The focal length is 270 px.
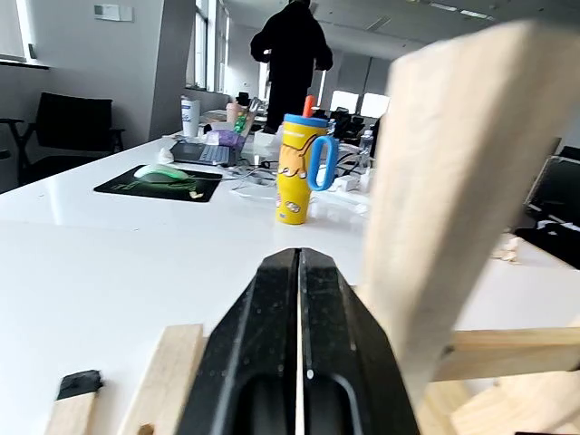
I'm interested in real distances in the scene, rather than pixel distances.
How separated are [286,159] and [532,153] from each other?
0.481 m

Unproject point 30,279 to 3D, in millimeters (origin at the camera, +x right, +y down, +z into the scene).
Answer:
(-306, 48, 315)

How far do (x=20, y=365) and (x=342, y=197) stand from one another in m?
0.696

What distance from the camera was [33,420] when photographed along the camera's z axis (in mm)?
186

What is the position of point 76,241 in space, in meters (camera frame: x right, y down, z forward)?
(-0.321, 0.005, 0.402)

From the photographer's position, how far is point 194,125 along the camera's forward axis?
140.4 cm

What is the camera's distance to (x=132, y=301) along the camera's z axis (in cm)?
30.7

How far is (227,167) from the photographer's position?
0.923 m

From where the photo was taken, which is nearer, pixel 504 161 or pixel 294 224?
pixel 504 161

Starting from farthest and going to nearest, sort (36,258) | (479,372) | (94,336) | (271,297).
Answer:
(36,258) > (94,336) > (479,372) > (271,297)

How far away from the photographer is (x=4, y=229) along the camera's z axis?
401 mm

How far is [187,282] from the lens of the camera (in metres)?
0.352

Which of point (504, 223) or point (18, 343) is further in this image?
point (18, 343)

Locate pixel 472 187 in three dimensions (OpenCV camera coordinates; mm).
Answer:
(51, -15, 80)

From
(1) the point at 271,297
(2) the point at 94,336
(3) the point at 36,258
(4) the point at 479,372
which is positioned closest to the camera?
(1) the point at 271,297

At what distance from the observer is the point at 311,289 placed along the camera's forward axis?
0.230ft

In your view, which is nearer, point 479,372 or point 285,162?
point 479,372

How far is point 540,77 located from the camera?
67 millimetres

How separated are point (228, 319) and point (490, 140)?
0.084 metres

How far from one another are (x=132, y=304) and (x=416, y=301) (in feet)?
1.006

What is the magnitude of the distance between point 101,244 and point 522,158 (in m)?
0.479

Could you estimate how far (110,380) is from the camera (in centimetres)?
22.2
